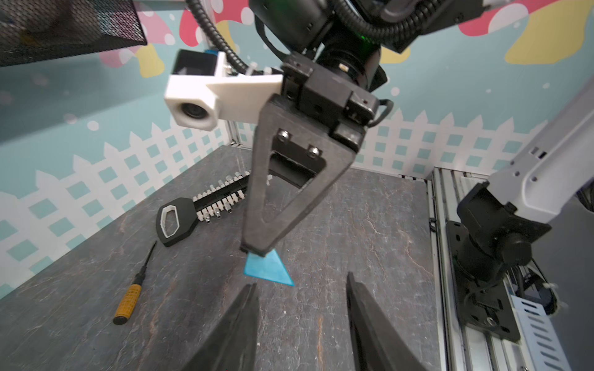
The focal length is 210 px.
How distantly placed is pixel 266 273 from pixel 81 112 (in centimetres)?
59.5

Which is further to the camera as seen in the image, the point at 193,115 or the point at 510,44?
the point at 510,44

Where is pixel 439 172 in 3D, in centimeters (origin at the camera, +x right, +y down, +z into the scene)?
(39.6, -2.2, 58.8)

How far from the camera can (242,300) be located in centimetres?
8.1

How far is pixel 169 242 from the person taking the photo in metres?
0.432

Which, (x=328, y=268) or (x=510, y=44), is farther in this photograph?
(x=510, y=44)

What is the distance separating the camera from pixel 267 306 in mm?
333

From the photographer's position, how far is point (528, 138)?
483 mm

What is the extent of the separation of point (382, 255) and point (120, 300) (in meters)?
0.470

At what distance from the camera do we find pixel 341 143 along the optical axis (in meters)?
0.132

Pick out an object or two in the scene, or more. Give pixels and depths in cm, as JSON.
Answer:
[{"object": "blue block", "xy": [268, 271], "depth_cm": 11.8}]

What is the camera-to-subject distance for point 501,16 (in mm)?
401

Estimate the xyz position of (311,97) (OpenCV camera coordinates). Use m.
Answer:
(0.007, -0.046, 0.124)

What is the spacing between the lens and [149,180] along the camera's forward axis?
605 millimetres

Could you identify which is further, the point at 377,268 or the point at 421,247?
the point at 421,247

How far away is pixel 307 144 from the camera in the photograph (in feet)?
0.426

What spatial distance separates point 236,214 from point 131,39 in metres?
0.372

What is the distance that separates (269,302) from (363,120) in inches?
12.45
